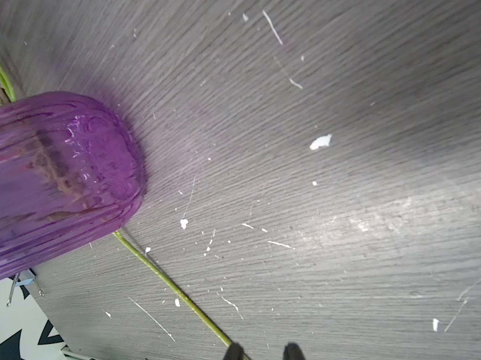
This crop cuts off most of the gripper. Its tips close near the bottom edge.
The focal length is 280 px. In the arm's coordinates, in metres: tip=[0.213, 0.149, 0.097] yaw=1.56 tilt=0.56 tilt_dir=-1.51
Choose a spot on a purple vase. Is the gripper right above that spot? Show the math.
Purple vase: at (19, 182)
Where the gripper would land: (343, 226)
Error right in the image ≈ -0.180 m
Error up in the image ≈ 0.015 m
Image right, in the arm's axes = (cos(yaw), sin(yaw)) = (cos(1.56), sin(1.56)) = (0.011, 1.000)
Image up, in the arm's axes = (-sin(yaw), cos(yaw)) = (-1.000, 0.011)
Move = error right × image right + error up × image up = -0.180 × (0.011, 1.000) + 0.015 × (-1.000, 0.011) = (-0.017, -0.180) m
Goal = tip + move = (0.213, 0.149) + (-0.017, -0.180) = (0.196, -0.031) m
Distance to move = √((-0.017)² + (-0.180)²) = 0.181 m
Lined up (within 0.02 m)? 0.181 ≥ 0.02, so no
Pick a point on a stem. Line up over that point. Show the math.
Stem: at (129, 246)
Where the gripper would land: (343, 226)
Error right in the image ≈ -0.207 m
Error up in the image ≈ -0.087 m
Image right, in the arm's axes = (cos(yaw), sin(yaw)) = (cos(1.56), sin(1.56)) = (0.011, 1.000)
Image up, in the arm's axes = (-sin(yaw), cos(yaw)) = (-1.000, 0.011)
Move = error right × image right + error up × image up = -0.207 × (0.011, 1.000) + (-0.087) × (-1.000, 0.011) = (0.085, -0.208) m
Goal = tip + move = (0.213, 0.149) + (0.085, -0.208) = (0.298, -0.059) m
Distance to move = √(0.085² + (-0.208)²) = 0.225 m
Lined up to begin with (within 0.02 m)? 0.225 ≥ 0.02, so no
